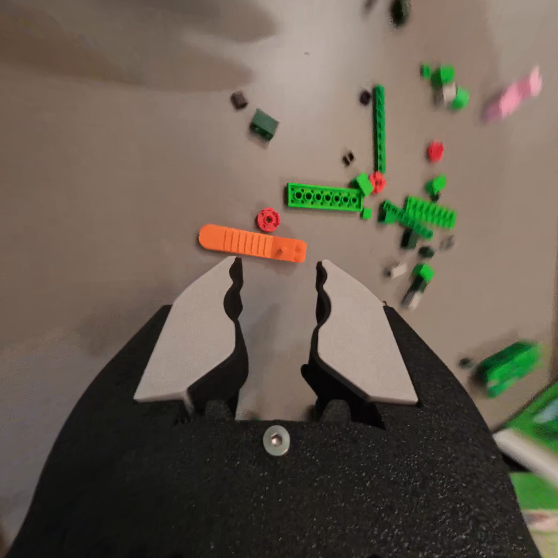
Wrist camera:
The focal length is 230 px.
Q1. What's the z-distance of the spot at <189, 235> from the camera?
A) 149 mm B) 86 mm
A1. A) 149 mm

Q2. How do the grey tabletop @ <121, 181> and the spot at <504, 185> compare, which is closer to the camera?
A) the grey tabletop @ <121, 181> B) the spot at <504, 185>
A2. A) the grey tabletop @ <121, 181>

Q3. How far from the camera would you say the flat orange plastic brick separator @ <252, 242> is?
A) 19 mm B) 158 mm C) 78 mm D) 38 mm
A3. B) 158 mm

